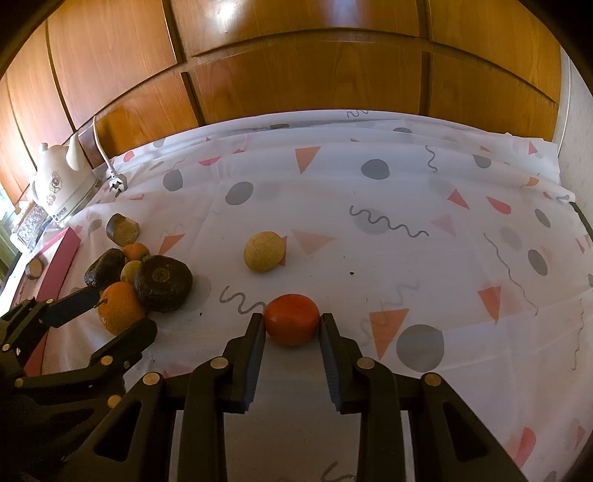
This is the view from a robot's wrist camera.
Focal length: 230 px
in the frame, does the small red tomato at (291,317) sit left or right of the pale yellow fruit at (128,271)? -> right
Is the small red tomato at (291,317) less broad than 1 cm? Answer yes or no. -> No.
The pale yellow fruit at (128,271) is the target. Which way does the small yellow ball-shaped fruit at (264,250) have to move in the image to reach it, right or left? -> left
where is the small red tomato at (291,317) relative to the cloth at (443,245) in camera left/right, up/down, forward/back terms? [cm] Round it. -> 12 left; 4 down; 4 back
